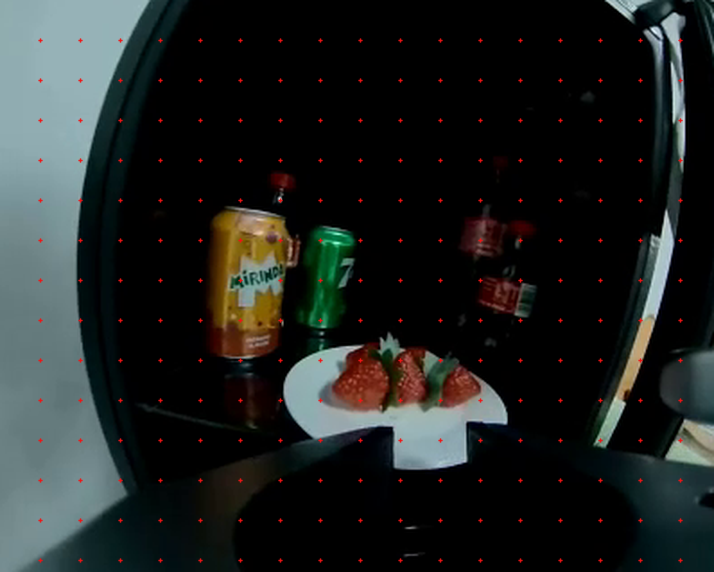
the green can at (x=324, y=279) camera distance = 299 millimetres
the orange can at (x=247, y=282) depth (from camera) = 199 millimetres
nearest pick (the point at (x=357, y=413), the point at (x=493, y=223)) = the point at (x=357, y=413)
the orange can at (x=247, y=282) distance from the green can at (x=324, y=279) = 110 millimetres
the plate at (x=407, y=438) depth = 131 millimetres
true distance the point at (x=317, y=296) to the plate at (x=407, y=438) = 198 millimetres
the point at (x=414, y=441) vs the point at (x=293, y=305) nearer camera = the point at (x=414, y=441)
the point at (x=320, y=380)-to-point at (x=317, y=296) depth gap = 141 millimetres
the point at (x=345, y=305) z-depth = 320 millimetres
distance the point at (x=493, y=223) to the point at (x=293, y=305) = 240 millimetres
